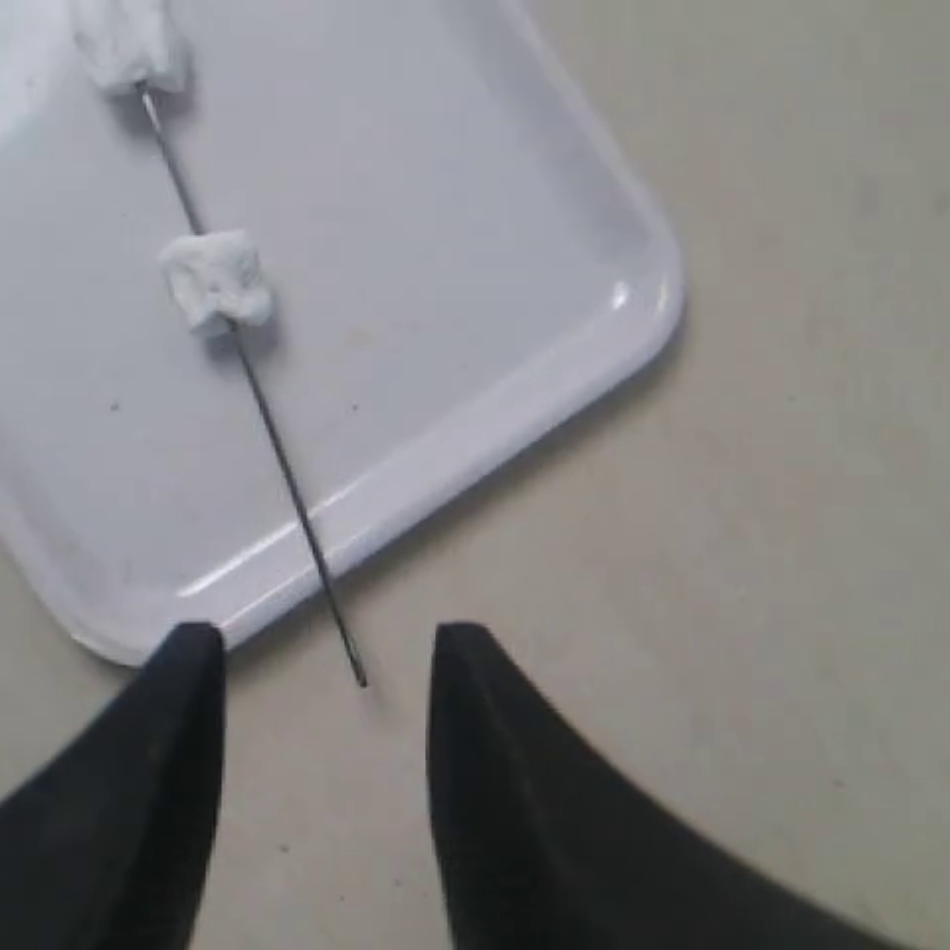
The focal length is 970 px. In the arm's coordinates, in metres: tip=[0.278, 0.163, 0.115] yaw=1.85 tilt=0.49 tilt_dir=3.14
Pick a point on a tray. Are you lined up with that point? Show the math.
Tray: at (470, 256)
Spot straight below the gripper: (251, 615)
Gap right in the picture ≈ 0.059 m
Gap up in the picture ≈ 0.097 m
Picture right, in the arm's axes = (cos(yaw), sin(yaw)) = (cos(1.85), sin(1.85)) = (-0.276, 0.961)
Picture up, in the arm's axes = (-sin(yaw), cos(yaw)) = (-0.961, -0.276)
Move = gap right × picture right + gap up × picture up = 0.059 × (-0.276, 0.961) + 0.097 × (-0.961, -0.276) = (-0.110, 0.030) m
New position = tip + move = (0.278, 0.163) + (-0.110, 0.030) = (0.168, 0.193) m
Distance to move = √((-0.110)² + 0.030²) = 0.114 m
Lined up (within 0.02 m)? 0.114 ≥ 0.02, so no
